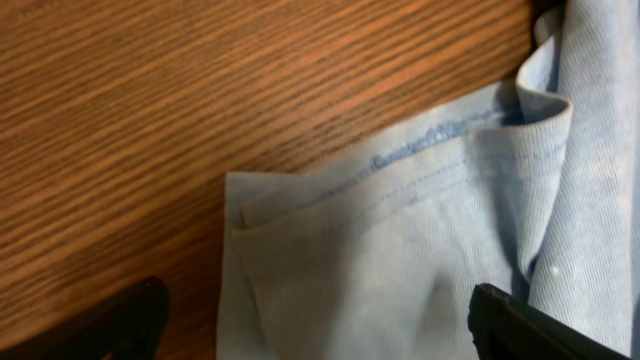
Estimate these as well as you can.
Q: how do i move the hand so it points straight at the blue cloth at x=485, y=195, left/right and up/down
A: right by 2.4 inches and up by 0.6 inches
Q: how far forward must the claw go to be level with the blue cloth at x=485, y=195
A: 1.3 inches
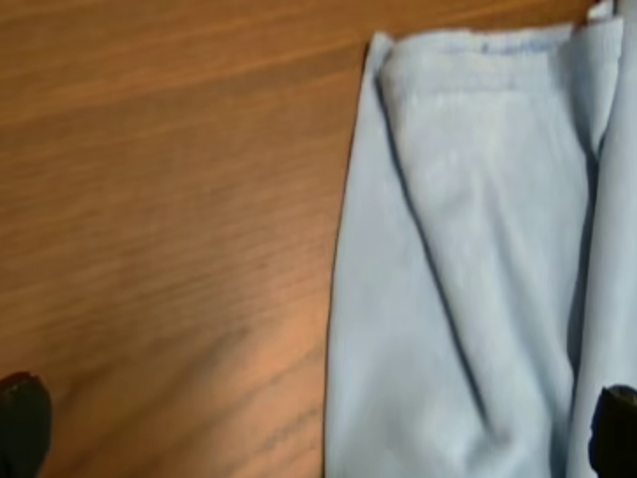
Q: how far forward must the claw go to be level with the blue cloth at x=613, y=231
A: 4.7 inches
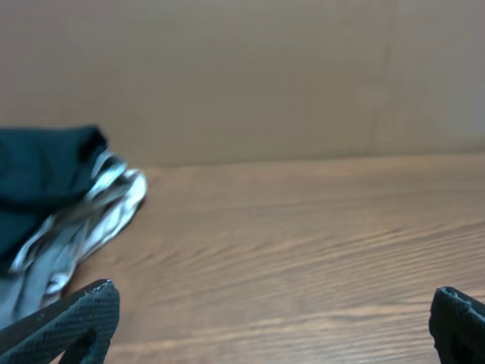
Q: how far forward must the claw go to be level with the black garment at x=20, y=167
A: 7.6 inches
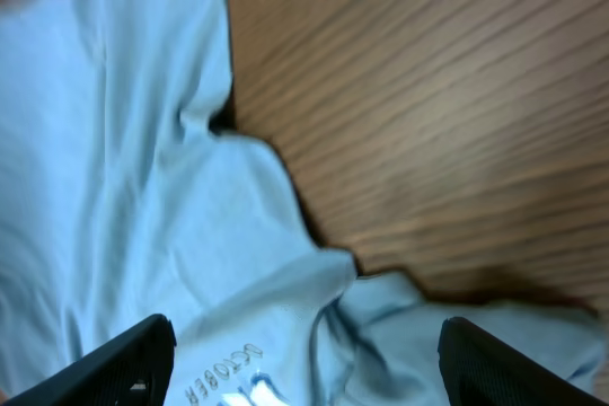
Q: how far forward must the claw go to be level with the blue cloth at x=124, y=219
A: 7.9 inches
